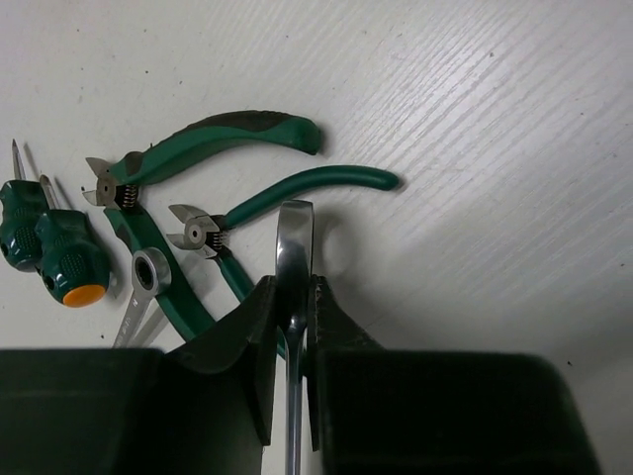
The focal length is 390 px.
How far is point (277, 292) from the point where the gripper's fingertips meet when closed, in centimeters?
1.8

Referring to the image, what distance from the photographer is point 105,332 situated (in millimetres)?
252

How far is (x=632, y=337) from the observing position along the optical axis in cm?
10.8

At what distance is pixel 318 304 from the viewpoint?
11.1cm

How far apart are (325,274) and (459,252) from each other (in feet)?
0.17

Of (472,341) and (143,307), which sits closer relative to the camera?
(472,341)

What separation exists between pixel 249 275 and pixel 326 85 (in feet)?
0.29

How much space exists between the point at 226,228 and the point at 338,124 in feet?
0.23

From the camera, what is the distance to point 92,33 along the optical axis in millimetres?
221

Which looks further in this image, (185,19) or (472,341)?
(185,19)

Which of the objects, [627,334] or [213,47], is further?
[213,47]

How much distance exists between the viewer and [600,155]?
0.11m

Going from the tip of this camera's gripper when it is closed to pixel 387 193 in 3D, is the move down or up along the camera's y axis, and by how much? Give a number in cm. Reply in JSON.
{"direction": "up", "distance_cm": 3.4}

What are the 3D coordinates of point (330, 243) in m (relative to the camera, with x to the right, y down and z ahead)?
(0.009, 0.001, 0.155)

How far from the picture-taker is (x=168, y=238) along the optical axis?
8.13 inches

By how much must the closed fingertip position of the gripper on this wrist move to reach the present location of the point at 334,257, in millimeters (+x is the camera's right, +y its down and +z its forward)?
(16, -10, 5)

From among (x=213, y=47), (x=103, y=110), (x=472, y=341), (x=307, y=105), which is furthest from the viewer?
(x=103, y=110)

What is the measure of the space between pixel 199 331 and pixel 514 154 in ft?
0.49

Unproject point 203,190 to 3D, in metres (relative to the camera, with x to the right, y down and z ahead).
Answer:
(-0.051, -0.025, 0.188)

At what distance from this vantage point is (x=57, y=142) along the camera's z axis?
0.26m

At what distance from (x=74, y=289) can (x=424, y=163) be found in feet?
0.64

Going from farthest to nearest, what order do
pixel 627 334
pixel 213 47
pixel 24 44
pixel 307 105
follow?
pixel 24 44
pixel 213 47
pixel 307 105
pixel 627 334

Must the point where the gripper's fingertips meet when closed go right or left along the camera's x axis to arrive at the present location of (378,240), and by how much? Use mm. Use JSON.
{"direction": "right", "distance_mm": 31}

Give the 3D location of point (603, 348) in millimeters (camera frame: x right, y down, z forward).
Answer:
(86, 31, 112)

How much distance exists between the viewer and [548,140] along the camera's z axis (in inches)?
4.45

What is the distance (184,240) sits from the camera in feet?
0.62

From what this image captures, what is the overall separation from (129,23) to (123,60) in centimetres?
1.9
